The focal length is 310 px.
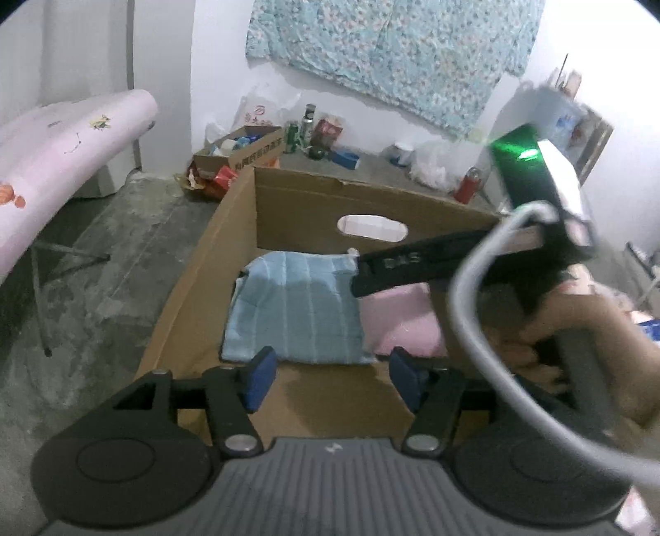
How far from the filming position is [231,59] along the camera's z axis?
3.340ft

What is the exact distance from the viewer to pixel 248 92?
125.2cm

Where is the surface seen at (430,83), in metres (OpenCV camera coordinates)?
(0.493, -0.991, 1.270)

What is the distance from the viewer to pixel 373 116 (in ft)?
4.679

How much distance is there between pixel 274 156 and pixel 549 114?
139.4 centimetres

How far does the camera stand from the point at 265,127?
1.132 metres

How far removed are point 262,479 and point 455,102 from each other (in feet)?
5.695

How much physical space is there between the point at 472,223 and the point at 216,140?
110.2 centimetres

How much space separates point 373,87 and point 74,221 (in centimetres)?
145.8

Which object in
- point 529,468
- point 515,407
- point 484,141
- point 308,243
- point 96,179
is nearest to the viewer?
point 529,468

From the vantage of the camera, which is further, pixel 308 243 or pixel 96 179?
pixel 96 179

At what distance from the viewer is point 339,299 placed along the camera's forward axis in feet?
0.981

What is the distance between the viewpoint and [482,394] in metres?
0.082

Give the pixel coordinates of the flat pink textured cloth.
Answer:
[396,326]

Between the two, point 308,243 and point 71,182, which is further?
point 71,182

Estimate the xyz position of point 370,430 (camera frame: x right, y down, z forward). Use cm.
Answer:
(3.1, 11.4, 22.5)

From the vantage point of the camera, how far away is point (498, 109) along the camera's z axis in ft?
4.358

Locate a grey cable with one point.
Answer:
[462,313]

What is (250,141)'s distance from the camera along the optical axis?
1089mm

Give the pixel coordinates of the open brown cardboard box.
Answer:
(231, 231)
